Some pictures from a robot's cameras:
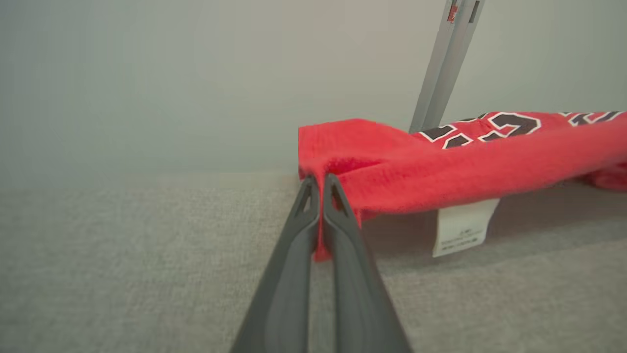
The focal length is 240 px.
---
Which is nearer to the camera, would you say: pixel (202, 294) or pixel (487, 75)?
pixel (202, 294)
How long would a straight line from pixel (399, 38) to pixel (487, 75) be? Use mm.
approximately 216 millimetres
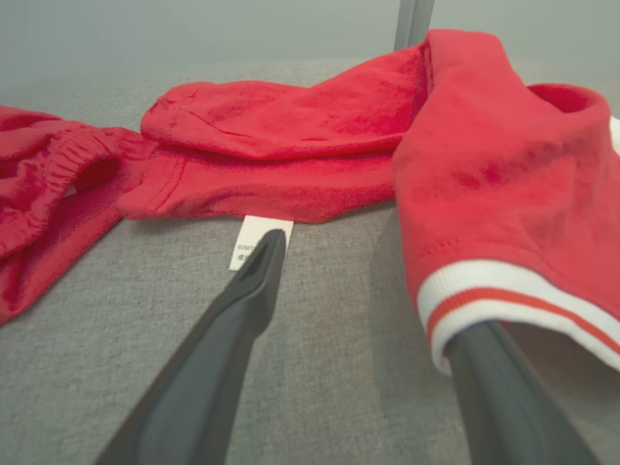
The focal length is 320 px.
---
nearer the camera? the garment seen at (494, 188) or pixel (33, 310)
the garment seen at (494, 188)
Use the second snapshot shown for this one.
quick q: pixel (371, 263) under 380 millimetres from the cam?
yes
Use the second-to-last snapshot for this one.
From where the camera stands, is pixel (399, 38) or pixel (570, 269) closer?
pixel (570, 269)
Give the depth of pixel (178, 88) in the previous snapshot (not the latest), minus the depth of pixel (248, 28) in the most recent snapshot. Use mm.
-183 millimetres
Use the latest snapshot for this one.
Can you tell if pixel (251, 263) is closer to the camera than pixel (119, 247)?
yes
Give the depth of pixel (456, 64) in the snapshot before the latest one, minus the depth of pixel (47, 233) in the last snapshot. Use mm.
291 millimetres
